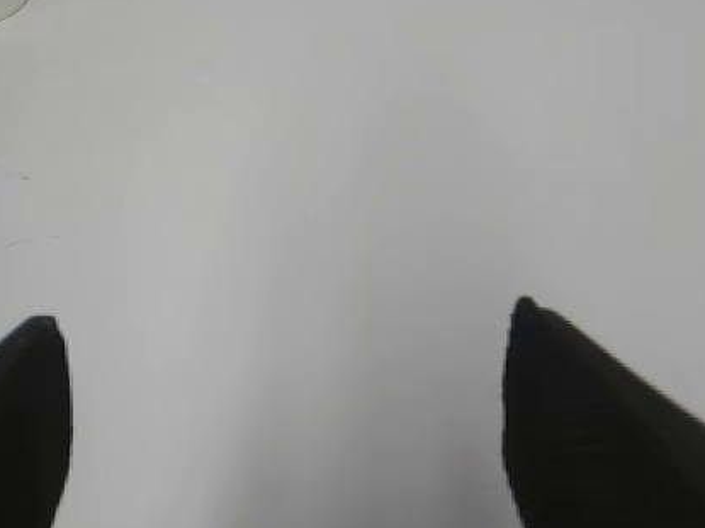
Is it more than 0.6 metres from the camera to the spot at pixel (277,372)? no
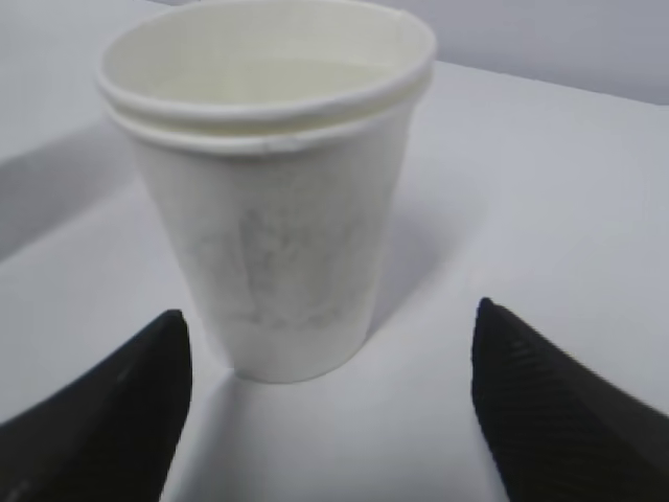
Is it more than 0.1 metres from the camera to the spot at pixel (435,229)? yes
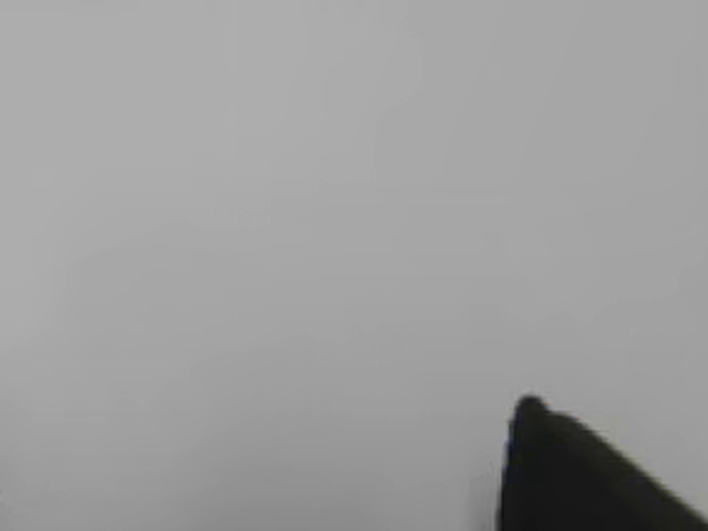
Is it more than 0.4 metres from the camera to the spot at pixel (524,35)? no
